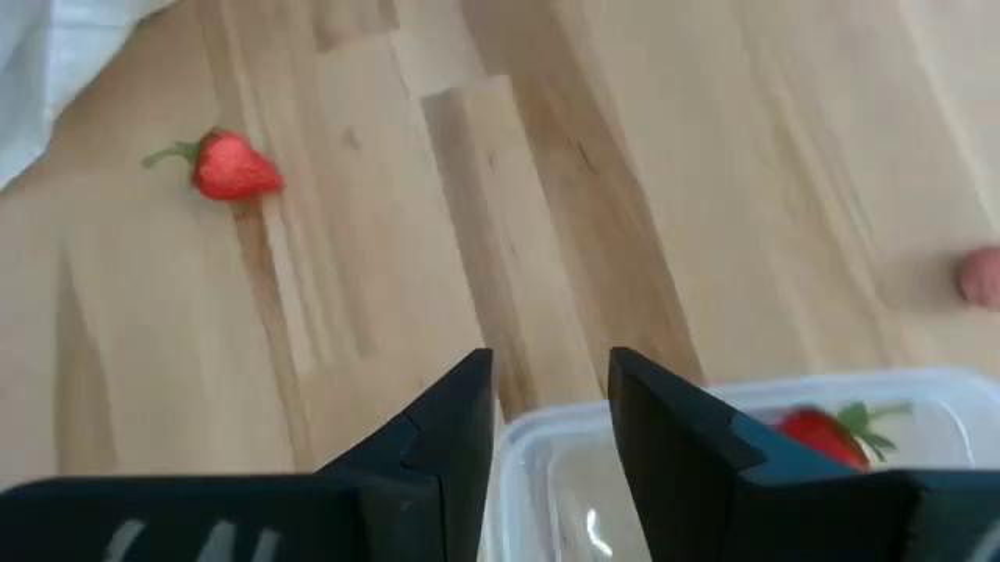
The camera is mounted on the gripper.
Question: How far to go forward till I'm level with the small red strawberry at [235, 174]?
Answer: Roughly 12.7 centimetres.

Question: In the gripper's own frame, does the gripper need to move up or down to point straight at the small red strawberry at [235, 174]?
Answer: Up.

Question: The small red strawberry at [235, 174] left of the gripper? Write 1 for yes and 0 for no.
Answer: 1

